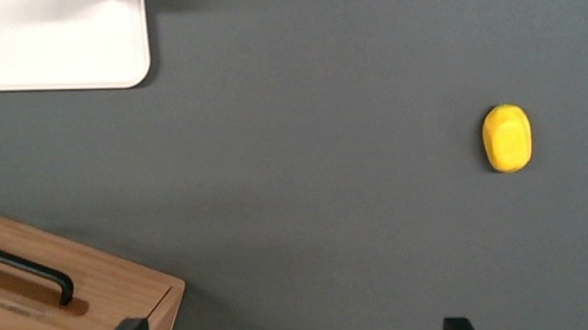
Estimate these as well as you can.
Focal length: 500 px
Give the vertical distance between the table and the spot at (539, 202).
0.0 cm

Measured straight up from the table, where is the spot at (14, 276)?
11.7 cm

